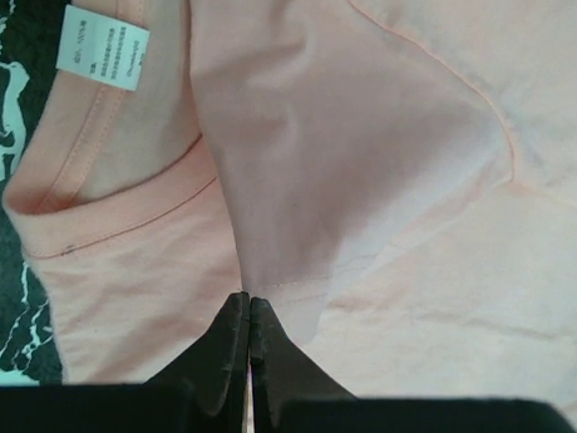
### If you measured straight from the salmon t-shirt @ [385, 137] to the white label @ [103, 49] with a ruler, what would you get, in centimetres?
approx. 14.4 centimetres

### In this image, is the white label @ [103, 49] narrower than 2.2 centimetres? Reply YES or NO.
NO

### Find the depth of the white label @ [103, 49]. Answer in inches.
approx. 7.9 inches

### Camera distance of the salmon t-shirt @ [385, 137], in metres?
approx. 0.256 metres

